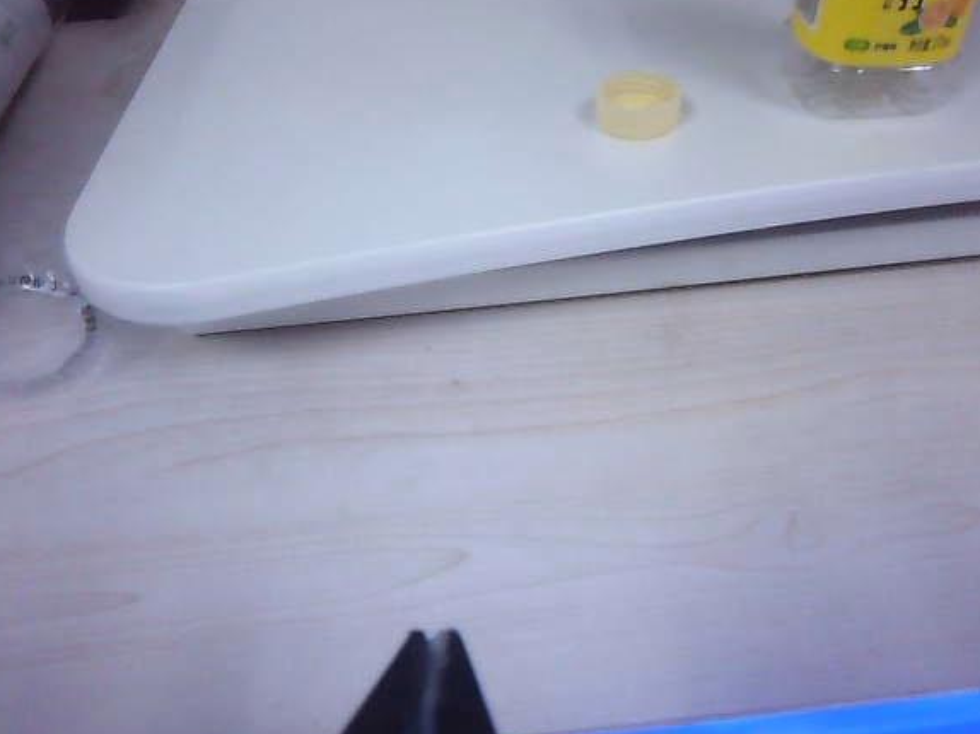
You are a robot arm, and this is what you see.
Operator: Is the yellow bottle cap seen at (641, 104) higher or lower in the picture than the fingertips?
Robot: In the picture, the yellow bottle cap seen at (641, 104) appears higher than the fingertips.
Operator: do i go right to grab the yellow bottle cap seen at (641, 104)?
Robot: Yes
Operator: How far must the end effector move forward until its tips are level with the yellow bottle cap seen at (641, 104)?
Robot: In the gripper's forward direction, the gap from the tips to the yellow bottle cap seen at (641, 104) measures 243 mm.
